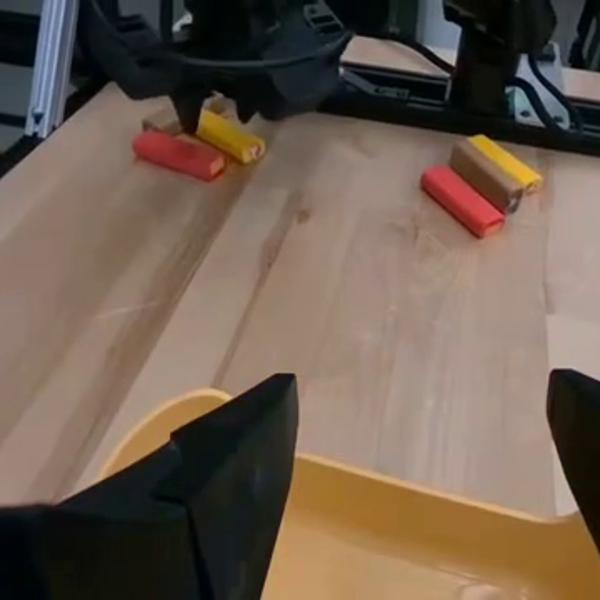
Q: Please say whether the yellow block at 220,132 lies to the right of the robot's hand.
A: no
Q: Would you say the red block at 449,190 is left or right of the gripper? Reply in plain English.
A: In this image, the red block at 449,190 sits on the gripper's right.
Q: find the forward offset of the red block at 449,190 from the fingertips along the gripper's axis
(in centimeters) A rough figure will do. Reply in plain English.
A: Projected onto the approach axis, the distance from the fingertips to the red block at 449,190 comes to 33 centimeters.
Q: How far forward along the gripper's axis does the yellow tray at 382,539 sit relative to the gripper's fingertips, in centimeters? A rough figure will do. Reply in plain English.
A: The forward distance from the fingertips along the tool axis to the yellow tray at 382,539 is 9 centimeters.
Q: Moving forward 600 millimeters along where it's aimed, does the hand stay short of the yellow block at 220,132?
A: no
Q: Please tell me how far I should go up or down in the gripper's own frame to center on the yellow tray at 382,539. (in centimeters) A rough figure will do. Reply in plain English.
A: For the arm to point straight at the yellow tray at 382,539, its up/down shift in the gripper's frame is 13 centimeters down.
